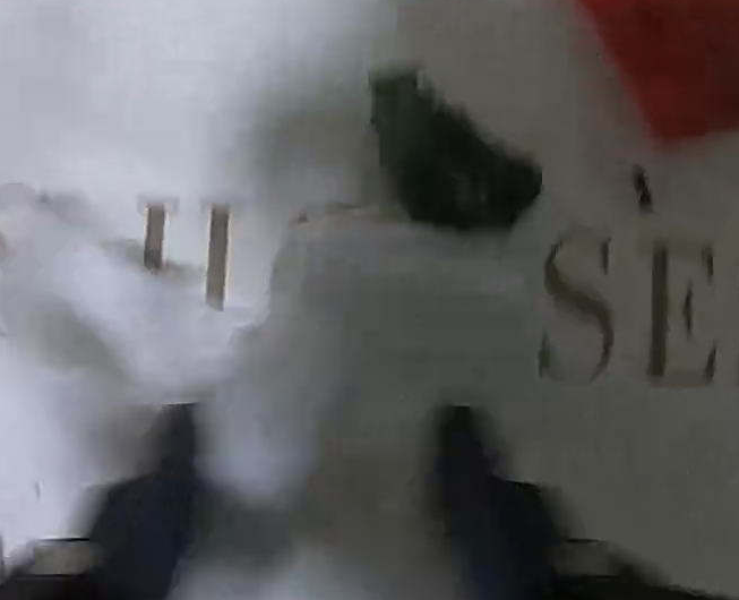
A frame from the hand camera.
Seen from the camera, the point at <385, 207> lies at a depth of 5 inches.
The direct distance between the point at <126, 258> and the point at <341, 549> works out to 3 inches.
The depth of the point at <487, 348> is 5 inches.
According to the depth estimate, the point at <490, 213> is 5 inches from the camera.
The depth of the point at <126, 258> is 5 inches.
